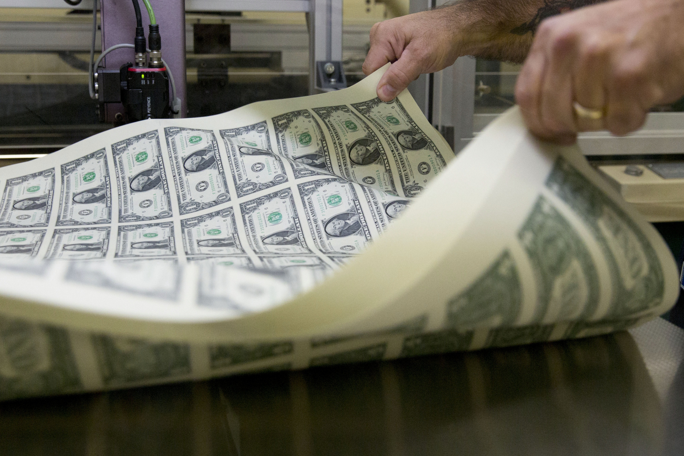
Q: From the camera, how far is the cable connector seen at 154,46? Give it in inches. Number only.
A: 43.2
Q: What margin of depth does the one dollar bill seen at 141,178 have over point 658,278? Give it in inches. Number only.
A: 11.3
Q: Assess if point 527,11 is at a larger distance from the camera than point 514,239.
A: yep
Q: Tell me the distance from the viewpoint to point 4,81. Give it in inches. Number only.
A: 53.7
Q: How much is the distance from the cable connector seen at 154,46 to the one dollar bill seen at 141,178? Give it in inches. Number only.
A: 8.6
